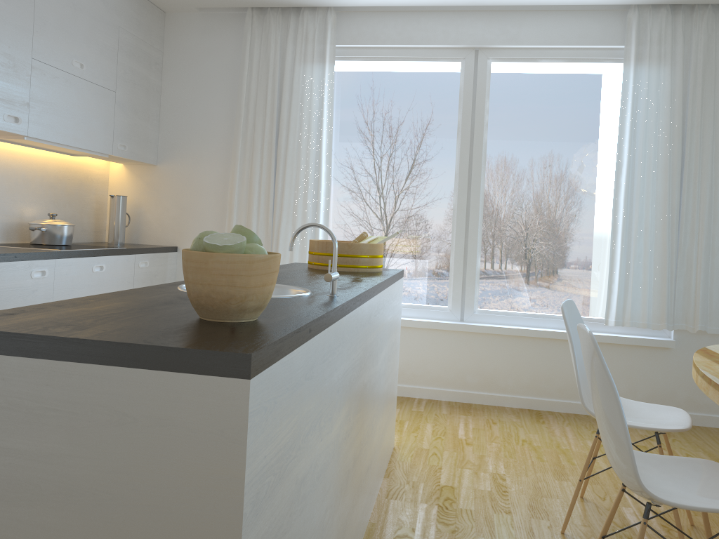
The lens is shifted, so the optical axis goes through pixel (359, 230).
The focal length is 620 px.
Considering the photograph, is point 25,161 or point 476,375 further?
point 476,375

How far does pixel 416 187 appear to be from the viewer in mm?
4440

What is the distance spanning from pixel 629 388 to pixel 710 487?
7.93ft

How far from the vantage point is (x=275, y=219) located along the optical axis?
173 inches

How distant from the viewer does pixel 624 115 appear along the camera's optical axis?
13.4 feet

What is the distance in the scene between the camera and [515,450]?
3.36 m

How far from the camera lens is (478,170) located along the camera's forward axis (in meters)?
4.34

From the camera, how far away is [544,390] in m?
4.19

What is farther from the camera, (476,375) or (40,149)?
(476,375)

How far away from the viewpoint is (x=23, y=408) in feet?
3.38

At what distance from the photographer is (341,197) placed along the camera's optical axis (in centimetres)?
453

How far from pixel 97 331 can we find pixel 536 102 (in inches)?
149

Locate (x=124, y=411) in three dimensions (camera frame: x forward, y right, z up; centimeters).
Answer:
(100, -38, -29)

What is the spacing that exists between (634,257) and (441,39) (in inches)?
76.7

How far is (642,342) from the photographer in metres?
4.04

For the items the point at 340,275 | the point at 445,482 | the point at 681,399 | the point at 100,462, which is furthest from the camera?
the point at 681,399

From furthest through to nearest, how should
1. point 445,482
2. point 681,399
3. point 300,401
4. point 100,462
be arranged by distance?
point 681,399
point 445,482
point 300,401
point 100,462

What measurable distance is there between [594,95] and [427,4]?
1291 mm

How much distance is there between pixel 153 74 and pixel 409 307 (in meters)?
2.52

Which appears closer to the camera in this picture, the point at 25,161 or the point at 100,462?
the point at 100,462

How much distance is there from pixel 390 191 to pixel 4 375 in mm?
3571

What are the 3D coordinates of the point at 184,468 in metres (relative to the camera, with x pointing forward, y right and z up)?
(0.98, -0.28, -0.38)

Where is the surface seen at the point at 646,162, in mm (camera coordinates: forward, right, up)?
(4016, 1854, 439)
